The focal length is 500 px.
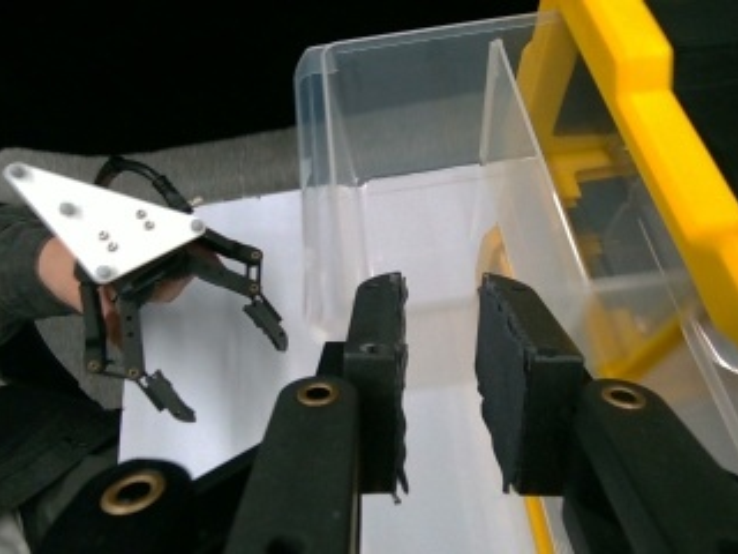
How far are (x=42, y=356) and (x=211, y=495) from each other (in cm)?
60.3

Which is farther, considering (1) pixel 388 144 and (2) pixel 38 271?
(2) pixel 38 271

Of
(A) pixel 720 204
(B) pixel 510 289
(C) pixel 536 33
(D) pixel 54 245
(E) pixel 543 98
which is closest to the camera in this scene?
(B) pixel 510 289

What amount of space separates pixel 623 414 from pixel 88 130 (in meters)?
1.38

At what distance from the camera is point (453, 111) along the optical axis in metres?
0.22

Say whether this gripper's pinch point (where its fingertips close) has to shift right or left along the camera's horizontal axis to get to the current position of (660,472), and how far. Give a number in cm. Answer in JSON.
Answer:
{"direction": "right", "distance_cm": 1.9}

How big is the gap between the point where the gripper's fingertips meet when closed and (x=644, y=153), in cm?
8.4

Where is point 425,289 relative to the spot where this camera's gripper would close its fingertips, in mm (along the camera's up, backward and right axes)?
(-5, -357, 39)

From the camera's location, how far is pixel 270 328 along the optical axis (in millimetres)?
338

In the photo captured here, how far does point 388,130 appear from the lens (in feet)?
0.75

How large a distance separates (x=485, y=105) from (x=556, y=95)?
0.03m

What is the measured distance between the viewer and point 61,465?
19.39 inches

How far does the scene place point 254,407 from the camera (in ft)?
1.39

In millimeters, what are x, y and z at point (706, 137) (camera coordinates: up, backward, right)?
(40, -139, 97)

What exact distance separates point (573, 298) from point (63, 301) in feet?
1.21

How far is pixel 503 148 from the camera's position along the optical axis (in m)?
0.21

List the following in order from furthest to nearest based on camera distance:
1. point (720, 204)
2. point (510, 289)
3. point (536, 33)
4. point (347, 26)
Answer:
point (347, 26) > point (536, 33) > point (720, 204) > point (510, 289)

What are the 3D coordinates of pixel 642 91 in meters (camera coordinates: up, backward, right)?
(0.056, -0.147, 0.083)

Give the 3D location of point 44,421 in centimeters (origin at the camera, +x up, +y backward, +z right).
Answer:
(-15.0, -53.6, -33.7)

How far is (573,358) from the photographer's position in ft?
0.23

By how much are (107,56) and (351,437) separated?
1.21 meters

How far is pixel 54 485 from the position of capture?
0.48 metres

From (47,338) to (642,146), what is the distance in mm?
1326

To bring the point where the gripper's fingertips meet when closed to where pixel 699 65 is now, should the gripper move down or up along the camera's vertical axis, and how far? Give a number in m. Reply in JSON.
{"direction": "up", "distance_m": 0.070}

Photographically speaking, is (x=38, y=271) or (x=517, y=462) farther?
(x=38, y=271)

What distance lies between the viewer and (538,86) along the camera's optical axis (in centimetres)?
21.5

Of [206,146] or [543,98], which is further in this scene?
[206,146]
